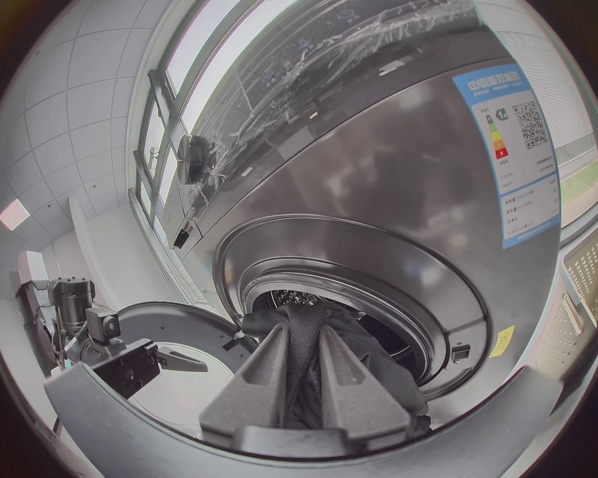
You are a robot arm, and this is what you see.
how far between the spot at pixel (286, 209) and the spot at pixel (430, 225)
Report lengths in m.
0.106
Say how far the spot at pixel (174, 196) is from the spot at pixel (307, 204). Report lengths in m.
0.250
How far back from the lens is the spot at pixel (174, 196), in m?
0.231
